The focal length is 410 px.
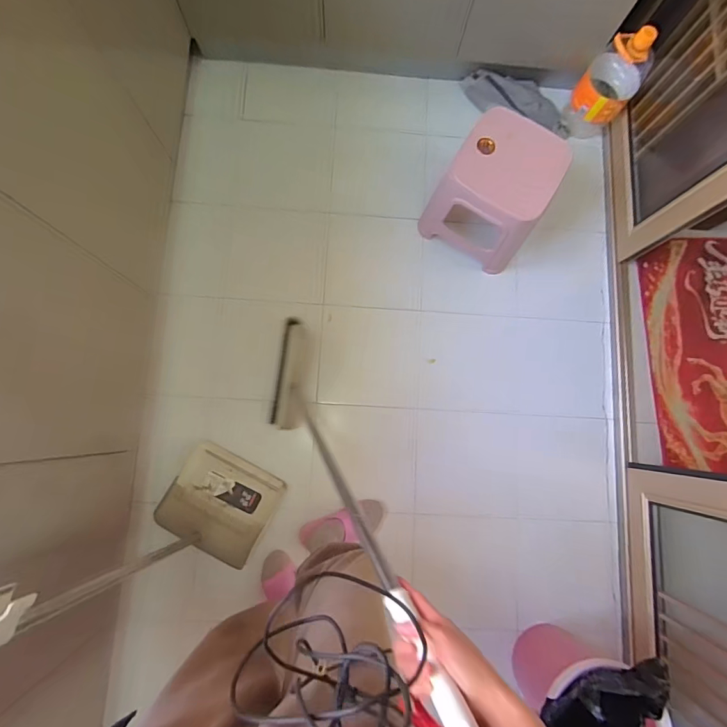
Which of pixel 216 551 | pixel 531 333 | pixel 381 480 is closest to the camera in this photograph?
pixel 216 551

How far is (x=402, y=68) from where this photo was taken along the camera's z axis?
1314mm

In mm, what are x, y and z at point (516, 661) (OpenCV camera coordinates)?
(398, 777, 1082)

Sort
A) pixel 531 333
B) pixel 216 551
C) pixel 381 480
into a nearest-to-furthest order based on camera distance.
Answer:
1. pixel 216 551
2. pixel 381 480
3. pixel 531 333

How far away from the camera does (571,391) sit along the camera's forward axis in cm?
126.7

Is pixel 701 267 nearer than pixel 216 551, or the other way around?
pixel 216 551

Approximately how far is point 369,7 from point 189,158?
0.665m

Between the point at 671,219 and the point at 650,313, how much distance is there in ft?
0.909

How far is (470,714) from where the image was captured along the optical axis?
0.365 m

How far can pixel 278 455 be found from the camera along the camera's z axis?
1211 mm

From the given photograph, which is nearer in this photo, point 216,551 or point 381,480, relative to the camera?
point 216,551

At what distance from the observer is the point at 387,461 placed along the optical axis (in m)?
1.193

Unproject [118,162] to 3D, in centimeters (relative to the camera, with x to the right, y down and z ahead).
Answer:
(-59.1, -48.3, 99.9)

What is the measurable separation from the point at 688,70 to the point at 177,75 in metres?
1.297

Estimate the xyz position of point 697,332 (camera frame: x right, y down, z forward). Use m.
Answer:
(0.985, -0.091, 1.222)

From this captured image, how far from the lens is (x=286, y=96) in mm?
1342

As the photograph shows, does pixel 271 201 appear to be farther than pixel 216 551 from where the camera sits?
Yes

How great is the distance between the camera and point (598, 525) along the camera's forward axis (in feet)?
3.903

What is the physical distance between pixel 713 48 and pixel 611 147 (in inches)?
12.82

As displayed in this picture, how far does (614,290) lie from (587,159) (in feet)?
1.487

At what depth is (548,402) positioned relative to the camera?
1.298 metres

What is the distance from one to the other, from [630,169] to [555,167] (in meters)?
0.387

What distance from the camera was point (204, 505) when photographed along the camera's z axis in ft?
3.521
